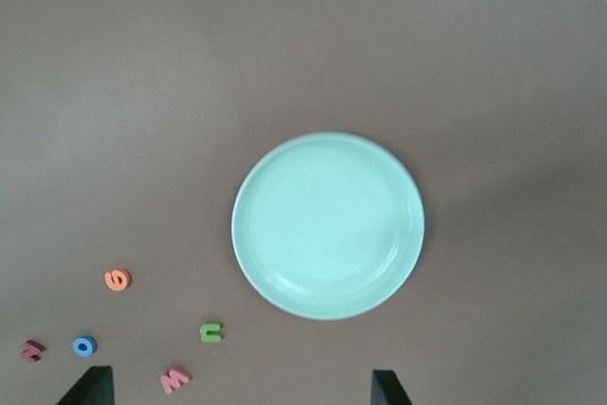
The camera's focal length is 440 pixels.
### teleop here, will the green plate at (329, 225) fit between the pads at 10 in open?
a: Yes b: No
a: Yes

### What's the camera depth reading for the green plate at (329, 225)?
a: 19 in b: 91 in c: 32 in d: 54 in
a: 19 in

